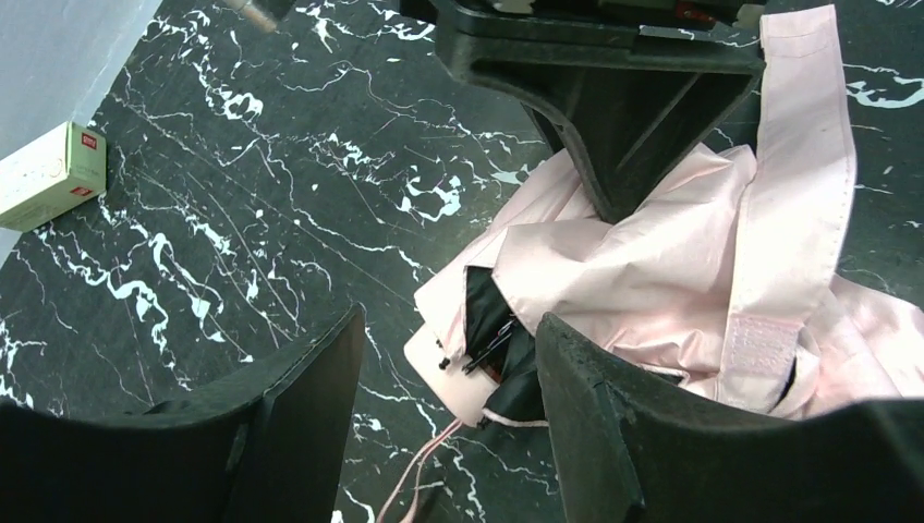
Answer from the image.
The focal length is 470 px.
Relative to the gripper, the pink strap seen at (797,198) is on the right.
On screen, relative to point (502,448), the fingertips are higher.
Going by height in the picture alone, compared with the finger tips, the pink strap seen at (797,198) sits higher.
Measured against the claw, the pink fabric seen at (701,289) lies right.
